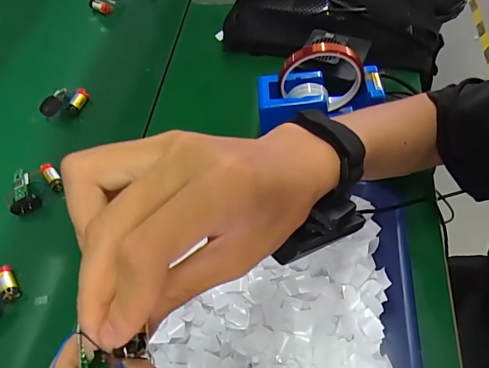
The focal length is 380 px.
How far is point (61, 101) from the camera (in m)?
0.496
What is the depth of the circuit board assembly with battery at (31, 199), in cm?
45.2
